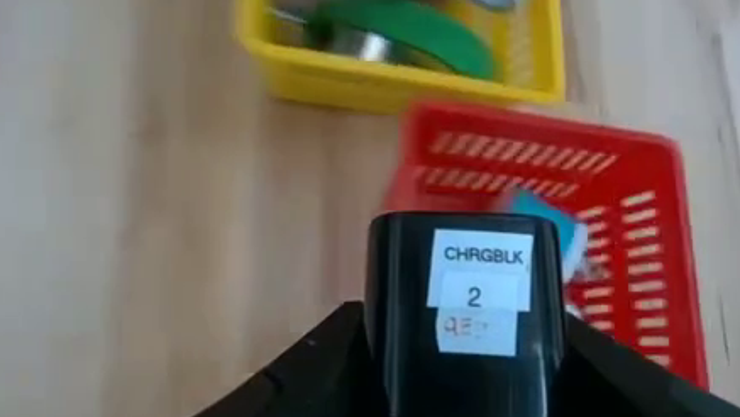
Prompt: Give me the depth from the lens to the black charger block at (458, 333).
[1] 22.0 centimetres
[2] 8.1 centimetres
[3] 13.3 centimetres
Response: [2]

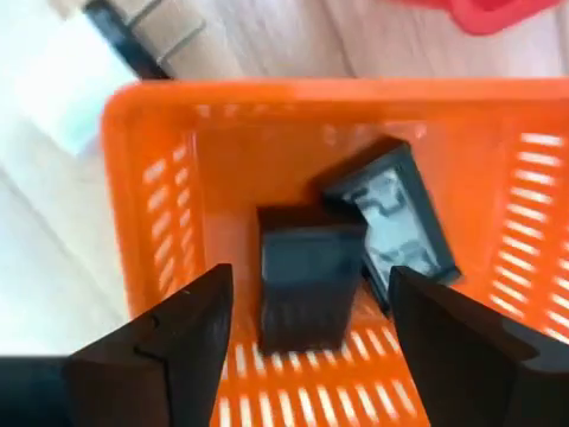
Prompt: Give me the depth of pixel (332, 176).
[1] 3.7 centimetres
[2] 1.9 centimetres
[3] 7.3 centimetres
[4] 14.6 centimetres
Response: [4]

